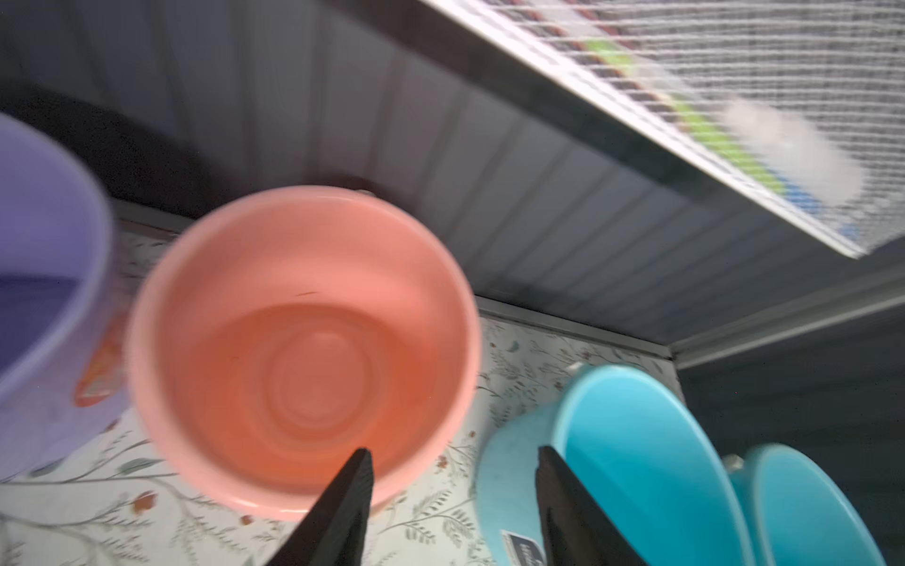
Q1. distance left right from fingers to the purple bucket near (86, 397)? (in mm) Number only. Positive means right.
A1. -251

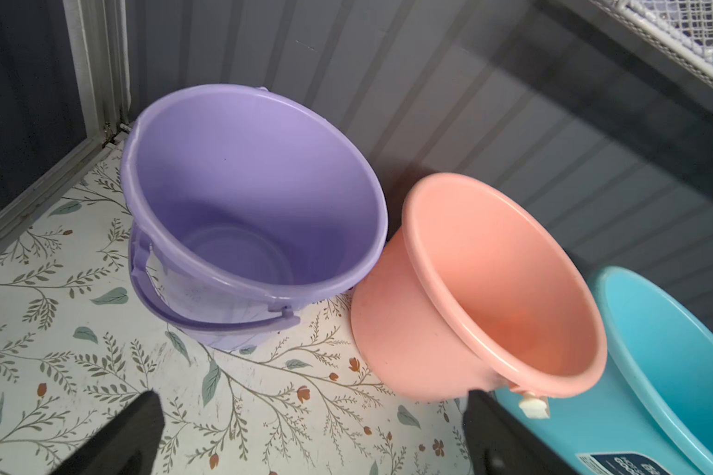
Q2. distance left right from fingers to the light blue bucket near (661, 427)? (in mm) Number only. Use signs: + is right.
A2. 293

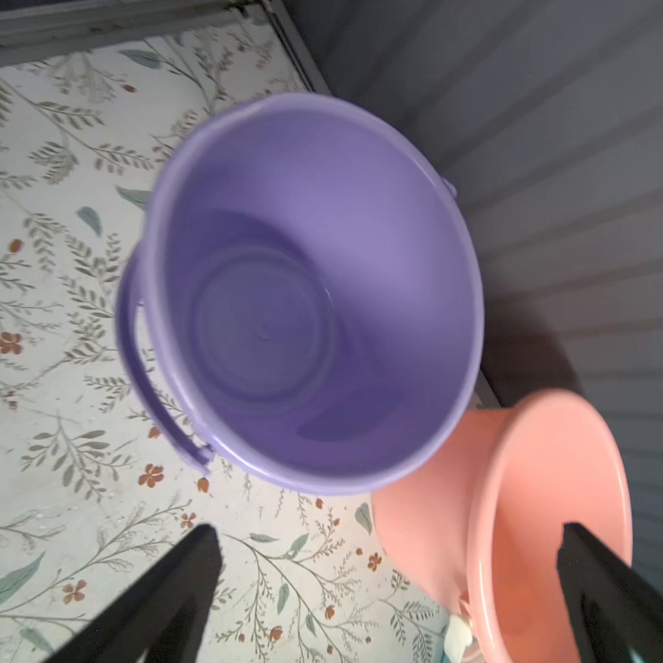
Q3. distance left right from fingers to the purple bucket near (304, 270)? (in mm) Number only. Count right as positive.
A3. -84

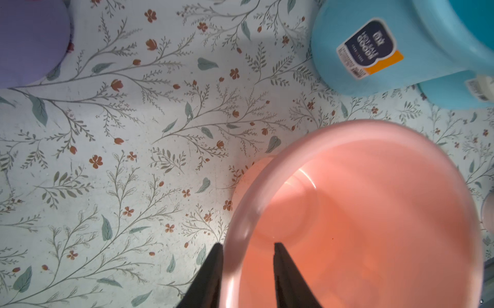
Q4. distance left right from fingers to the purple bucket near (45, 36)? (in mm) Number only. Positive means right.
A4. -231

